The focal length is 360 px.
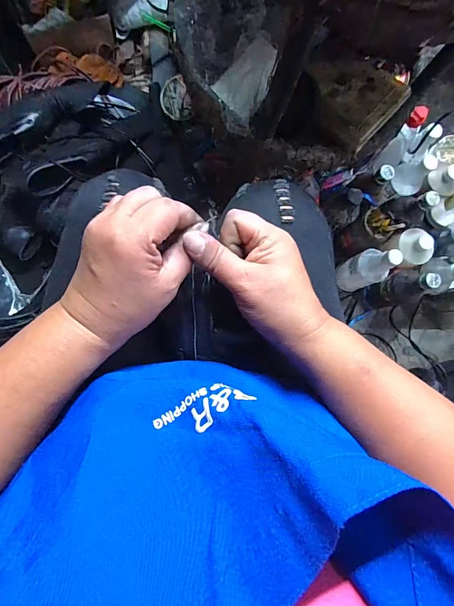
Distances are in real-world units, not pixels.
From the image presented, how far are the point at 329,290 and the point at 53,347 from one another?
27.0 cm

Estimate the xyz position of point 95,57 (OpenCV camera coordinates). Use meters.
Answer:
(-0.266, -0.496, 0.715)

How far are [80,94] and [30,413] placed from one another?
636mm

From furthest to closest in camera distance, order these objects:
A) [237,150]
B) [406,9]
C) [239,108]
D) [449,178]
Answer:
[449,178]
[237,150]
[239,108]
[406,9]

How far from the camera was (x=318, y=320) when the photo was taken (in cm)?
25.9

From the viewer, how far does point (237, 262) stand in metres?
0.258

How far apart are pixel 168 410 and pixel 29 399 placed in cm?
9.3

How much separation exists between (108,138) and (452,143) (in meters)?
0.739

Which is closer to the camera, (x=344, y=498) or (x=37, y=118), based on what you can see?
(x=344, y=498)

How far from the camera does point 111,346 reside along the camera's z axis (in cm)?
25.2

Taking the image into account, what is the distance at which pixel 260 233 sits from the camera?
26.3 centimetres

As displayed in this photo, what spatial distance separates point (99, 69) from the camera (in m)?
0.719

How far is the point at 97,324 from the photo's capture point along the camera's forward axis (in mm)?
238

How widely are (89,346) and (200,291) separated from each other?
100 millimetres

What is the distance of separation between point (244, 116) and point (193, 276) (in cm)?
28.5

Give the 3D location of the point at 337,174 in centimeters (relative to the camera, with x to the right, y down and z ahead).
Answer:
(24.1, -28.1, 77.8)

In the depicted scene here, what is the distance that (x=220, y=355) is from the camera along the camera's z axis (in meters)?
0.308

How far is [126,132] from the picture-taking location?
27.58 inches

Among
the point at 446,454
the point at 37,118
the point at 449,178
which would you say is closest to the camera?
the point at 446,454

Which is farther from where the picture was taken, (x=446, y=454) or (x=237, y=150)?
(x=237, y=150)

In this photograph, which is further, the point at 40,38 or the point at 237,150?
the point at 40,38

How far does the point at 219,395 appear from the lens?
0.201 m

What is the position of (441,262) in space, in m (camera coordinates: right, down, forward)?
(0.438, -0.082, 0.729)
